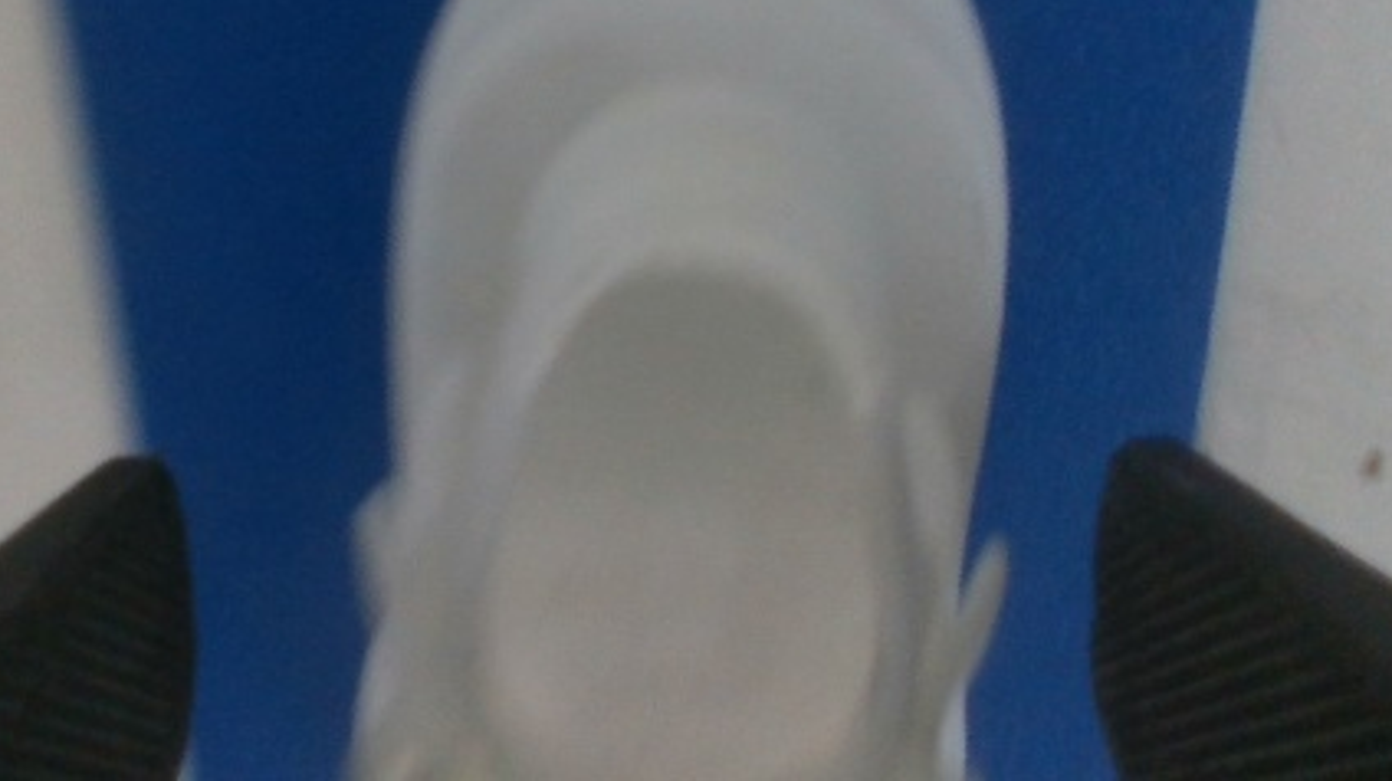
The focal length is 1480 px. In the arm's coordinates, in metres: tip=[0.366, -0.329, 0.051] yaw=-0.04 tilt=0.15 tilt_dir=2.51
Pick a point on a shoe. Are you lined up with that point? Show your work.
Shoe: pixel (704, 188)
Going straight down, the gripper lands at: (678, 393)
Gap right in the image ≈ 0.003 m
Gap up in the image ≈ 0.021 m
Image right, in the arm's axes = (cos(yaw), sin(yaw)) = (cos(-0.04), sin(-0.04)) = (0.999, -0.040)
Image up, in the arm's axes = (-sin(yaw), cos(yaw)) = (0.040, 0.999)
Move = gap right × image right + gap up × image up = 0.003 × (0.999, -0.040) + 0.021 × (0.040, 0.999) = (0.004, 0.021) m
Goal = tip + move = (0.366, -0.329) + (0.004, 0.021) = (0.370, -0.308) m
Length of the move = √(0.004² + 0.021²) = 0.021 m
Lined up (within 0.02 m)? 0.021 ≥ 0.02, so no
